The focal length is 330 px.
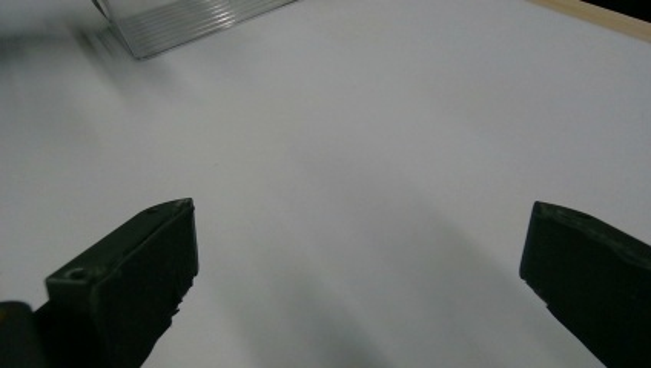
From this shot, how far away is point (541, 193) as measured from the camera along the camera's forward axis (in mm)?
202

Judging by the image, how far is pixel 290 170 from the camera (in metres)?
0.219

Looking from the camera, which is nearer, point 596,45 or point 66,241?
point 66,241

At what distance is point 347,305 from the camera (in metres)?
0.165

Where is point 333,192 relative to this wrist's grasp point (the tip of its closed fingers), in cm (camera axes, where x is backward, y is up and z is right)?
(-9.5, 0.1, -0.3)

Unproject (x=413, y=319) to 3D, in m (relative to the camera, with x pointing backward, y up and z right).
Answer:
(-0.160, -0.065, 0.042)

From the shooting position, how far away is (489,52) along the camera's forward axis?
0.980 feet

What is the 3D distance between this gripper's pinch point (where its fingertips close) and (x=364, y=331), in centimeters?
7.8

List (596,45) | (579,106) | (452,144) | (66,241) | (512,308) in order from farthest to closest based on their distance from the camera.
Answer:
(596,45)
(579,106)
(452,144)
(66,241)
(512,308)

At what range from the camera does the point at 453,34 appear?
32.0 centimetres

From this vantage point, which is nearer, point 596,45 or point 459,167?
point 459,167

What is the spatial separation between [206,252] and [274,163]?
0.072 meters

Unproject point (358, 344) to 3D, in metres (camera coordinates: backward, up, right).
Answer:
(-0.154, -0.074, 0.015)

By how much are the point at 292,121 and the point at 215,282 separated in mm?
128

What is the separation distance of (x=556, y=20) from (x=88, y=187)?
434 mm

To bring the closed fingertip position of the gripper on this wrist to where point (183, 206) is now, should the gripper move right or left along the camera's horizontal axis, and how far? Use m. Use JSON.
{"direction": "left", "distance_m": 0.044}

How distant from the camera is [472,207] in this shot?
198mm

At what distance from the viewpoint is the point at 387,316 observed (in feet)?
0.528

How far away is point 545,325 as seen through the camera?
156 mm

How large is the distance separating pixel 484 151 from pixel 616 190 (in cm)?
7.8

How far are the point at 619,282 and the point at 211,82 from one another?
0.288 metres

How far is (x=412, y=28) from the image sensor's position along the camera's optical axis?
1.082 ft

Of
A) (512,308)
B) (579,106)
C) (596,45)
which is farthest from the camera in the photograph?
(596,45)

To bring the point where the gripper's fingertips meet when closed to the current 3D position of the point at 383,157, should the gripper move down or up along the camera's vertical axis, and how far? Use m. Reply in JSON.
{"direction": "up", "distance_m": 0.024}

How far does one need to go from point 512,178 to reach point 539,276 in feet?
0.473

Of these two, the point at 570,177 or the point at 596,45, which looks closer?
the point at 570,177

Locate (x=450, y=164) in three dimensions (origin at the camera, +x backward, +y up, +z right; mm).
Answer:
(-219, 12, 82)
